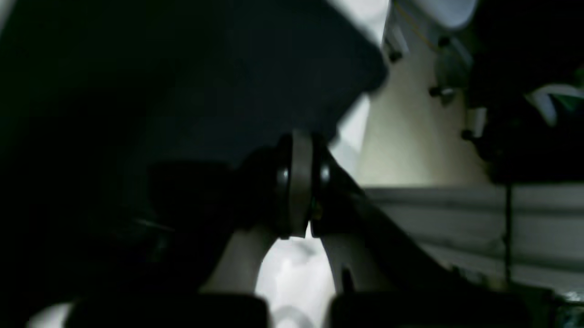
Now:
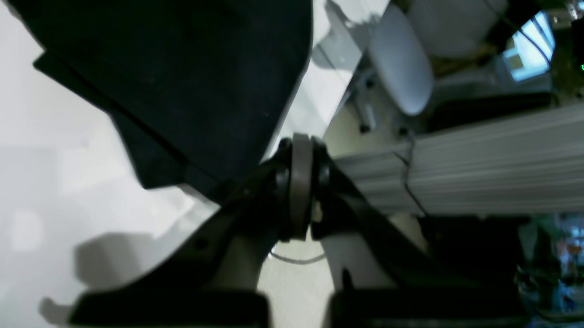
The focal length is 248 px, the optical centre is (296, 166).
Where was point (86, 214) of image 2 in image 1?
out of view
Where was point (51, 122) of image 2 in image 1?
out of view
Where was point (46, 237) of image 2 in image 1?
out of view
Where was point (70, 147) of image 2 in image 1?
out of view
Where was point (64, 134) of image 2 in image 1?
out of view
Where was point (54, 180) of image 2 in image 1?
out of view
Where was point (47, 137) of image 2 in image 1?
out of view
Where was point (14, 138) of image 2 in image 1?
out of view
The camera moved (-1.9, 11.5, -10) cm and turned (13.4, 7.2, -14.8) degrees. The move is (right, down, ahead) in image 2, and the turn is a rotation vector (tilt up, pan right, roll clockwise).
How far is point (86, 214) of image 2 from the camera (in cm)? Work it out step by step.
Same point in image 1: out of view, so can't triangulate
Depth by eye ≈ 17.1 cm
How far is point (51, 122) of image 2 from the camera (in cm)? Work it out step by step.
Same point in image 1: out of view, so can't triangulate
Depth by eye ≈ 16.2 cm
